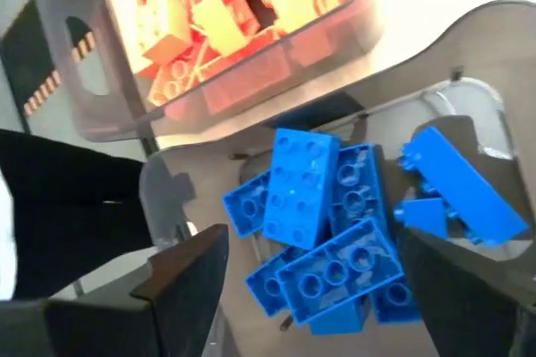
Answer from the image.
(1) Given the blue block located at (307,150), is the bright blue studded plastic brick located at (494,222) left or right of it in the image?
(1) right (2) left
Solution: 1
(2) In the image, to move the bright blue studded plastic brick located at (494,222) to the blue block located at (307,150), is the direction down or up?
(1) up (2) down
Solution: 1
